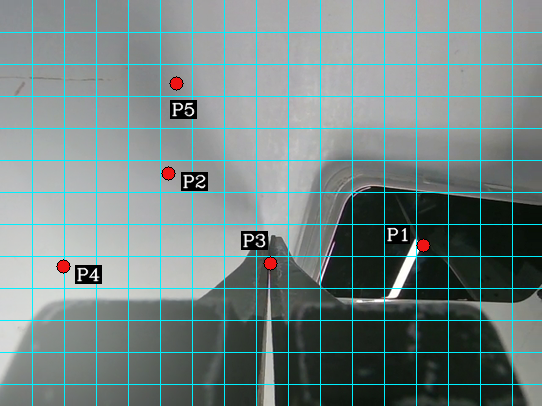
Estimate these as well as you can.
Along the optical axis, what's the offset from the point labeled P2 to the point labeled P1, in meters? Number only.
0.029
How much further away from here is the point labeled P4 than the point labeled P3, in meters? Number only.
0.039
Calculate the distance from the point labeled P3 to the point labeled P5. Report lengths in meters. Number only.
0.078
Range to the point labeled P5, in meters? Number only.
0.127
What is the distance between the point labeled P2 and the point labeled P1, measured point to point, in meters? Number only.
0.132
